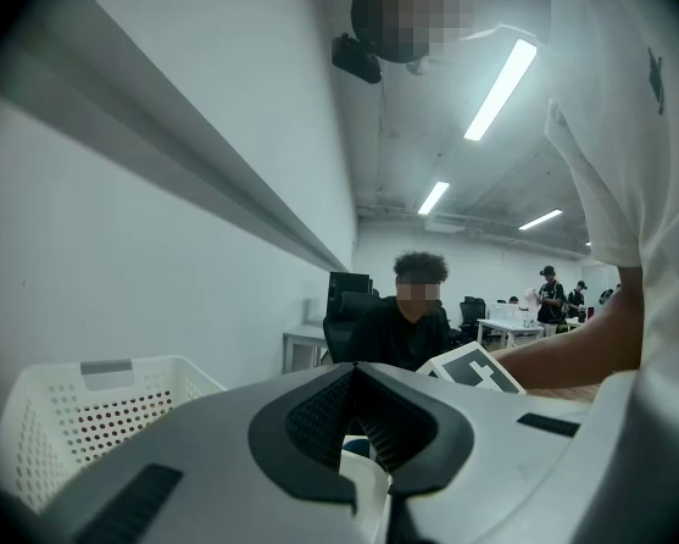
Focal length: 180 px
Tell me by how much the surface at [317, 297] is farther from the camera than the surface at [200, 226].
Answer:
1.68 m
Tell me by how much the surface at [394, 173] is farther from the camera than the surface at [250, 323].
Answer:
2.39 m
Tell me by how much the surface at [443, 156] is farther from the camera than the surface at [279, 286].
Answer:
1.34 m
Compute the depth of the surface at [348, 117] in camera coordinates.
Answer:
2.11 m
